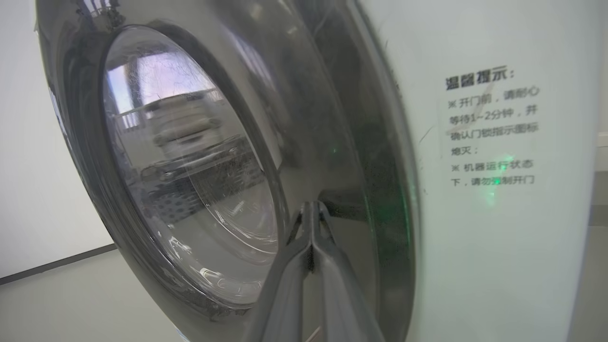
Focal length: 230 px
The distance between the camera and point (133, 312) comes out to 71.3 centimeters.
